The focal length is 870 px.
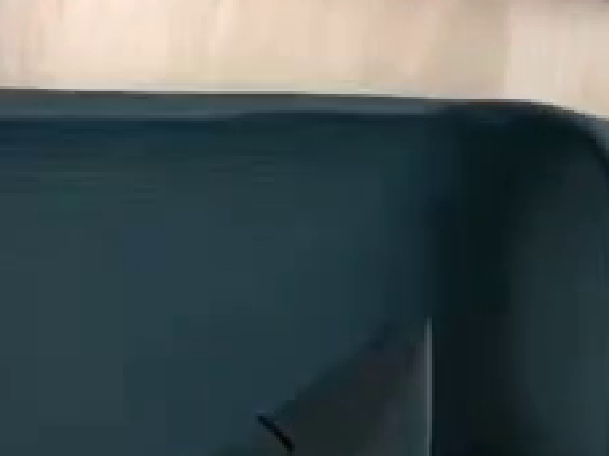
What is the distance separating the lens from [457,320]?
163 mm

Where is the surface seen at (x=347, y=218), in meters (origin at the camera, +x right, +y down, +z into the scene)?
(0.008, -0.002, 0.160)

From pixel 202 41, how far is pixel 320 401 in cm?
8.3

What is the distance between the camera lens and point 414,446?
0.087 m

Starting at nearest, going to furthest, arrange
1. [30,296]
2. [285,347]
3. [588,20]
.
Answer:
[30,296]
[285,347]
[588,20]

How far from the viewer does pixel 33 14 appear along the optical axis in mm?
133

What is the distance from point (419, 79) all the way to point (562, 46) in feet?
0.150

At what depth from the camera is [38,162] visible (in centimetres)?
13.2

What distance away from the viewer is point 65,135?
133 millimetres

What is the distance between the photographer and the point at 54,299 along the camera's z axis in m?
0.136

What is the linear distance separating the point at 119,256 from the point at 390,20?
2.71 inches

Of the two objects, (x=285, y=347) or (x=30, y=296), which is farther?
(x=285, y=347)

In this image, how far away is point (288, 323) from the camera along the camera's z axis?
15.7cm

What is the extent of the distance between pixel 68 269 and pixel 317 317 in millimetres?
45

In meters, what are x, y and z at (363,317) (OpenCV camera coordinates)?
(0.012, 0.017, 0.164)

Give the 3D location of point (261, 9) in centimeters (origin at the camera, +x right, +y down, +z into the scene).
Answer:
(-0.7, -3.8, 15.2)

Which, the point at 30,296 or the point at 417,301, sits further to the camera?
the point at 417,301

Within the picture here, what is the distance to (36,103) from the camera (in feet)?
0.412

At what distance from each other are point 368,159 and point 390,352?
74 millimetres

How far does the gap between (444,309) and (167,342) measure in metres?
0.051

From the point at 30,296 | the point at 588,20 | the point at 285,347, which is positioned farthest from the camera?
the point at 588,20

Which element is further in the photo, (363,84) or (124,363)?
(363,84)

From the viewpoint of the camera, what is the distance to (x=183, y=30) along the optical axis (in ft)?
0.475
